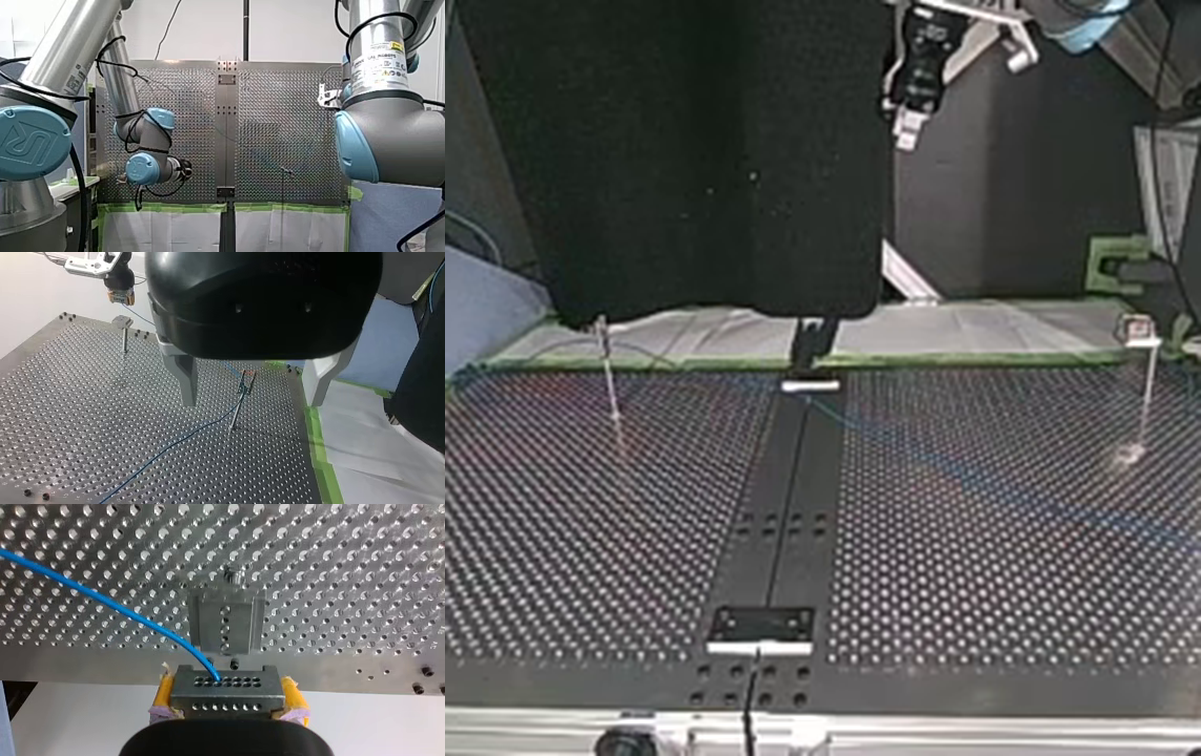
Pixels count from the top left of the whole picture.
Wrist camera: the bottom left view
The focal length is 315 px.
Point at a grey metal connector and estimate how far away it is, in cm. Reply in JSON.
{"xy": [226, 688], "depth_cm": 12.7}
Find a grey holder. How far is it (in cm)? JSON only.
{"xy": [226, 627], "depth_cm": 18.6}
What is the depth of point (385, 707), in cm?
90.9
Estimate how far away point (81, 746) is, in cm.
84.2
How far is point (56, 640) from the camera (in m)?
0.36
